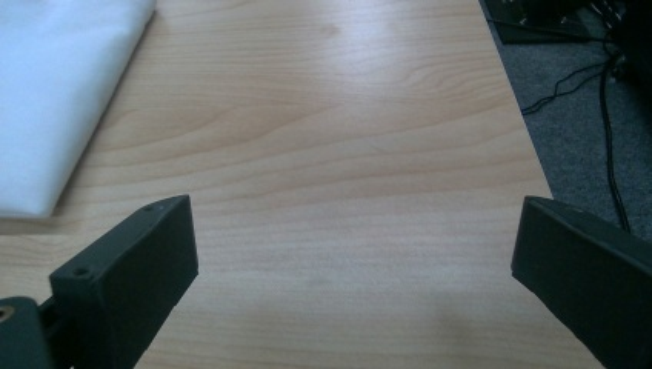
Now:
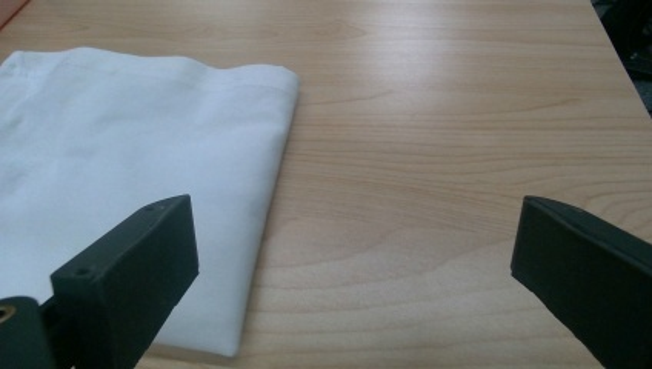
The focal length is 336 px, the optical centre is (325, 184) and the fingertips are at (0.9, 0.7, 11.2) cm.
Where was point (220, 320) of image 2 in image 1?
[27, 183]
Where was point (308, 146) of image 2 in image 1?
[159, 52]
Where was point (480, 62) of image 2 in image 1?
out of view
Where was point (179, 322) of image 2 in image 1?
out of view
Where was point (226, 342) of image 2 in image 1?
[33, 201]
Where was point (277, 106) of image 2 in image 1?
[125, 12]
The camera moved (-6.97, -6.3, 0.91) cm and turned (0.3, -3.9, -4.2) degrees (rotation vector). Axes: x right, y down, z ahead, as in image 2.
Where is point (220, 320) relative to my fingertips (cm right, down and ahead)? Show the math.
In image 1: (27, 183)
Lens distortion: small
Corrected for the turn = (27, 183) rotated by (-0.3, 3.9, 4.2) degrees = (66, 165)
Parallax in y = 165 - 320 = -155 px
Pixels from centre = 165 - 184 = -19 px
Depth = (focal length * move down - pixels from centre * move ahead) / parallax = (336 * (-6.3) - (-19) * 0.91) / (-155) = (-2116.8 - (-17.29)) / (-155) = -2099.51 / (-155) = 13.5 cm
Right of the camera = (x - centre x) * depth / focal length = (220 - 325) * 13.5 / 336 = -4.2 cm
Down from the camera = (y - centre y) * depth / focal length = (320 - 184) * 13.5 / 336 = 5.5 cm
From the fingertips = (right, down, depth) - fingertips = (-4.2, 5.5, 13.5) - (0.9, 0.7, 11.2) = (-5.1, 4.8, 2.3) cm
Between the fingers? no
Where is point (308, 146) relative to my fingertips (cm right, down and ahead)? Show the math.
In image 1: (159, 52)
Lens distortion: small
Corrected for the turn = (159, 52) rotated by (-0.3, 3.9, 4.2) degrees = (196, 47)
Parallax in x = 196 - 308 = -112 px
Pixels from centre = 196 - 325 = -129 px
Depth = (focal length * move right - pixels from centre * move ahead) / parallax = (336 * (-6.97) - (-129) * 0.91) / (-112) = (-2341.92 - (-117.39)) / (-112) = -2224.53 / (-112) = 19.9 cm
Right of the camera = (x - centre x) * depth / focal length = (308 - 325) * 19.9 / 336 = -1.0 cm
Down from the camera = (y - centre y) * depth / focal length = (146 - 184) * 19.9 / 336 = -2.3 cm
From the fingertips = (right, down, depth) - fingertips = (-1.0, -2.3, 19.9) - (0.9, 0.7, 11.2) = (-1.9, -3.0, 8.7) cm
Between the fingers? no
